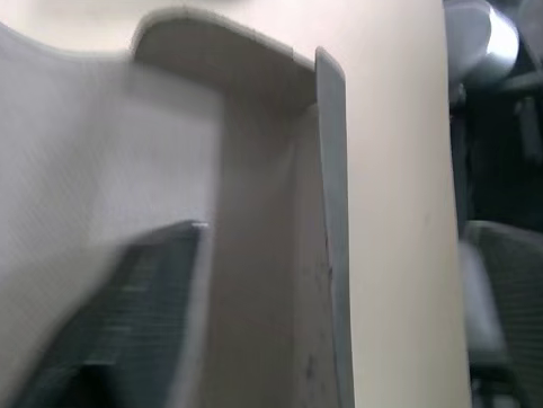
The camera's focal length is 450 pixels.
Question: What distance is the surface at (x=542, y=267) from the camera at (millimeters)? A rough figure will do.
Answer: 73

Question: Is the surface at (x=504, y=292) further back in the scene than the surface at (x=397, y=10)?
Answer: no

Question: What depth would a depth sensor at the camera report for the surface at (x=1, y=207) (millimeters)? A rough figure will do.
Answer: 100

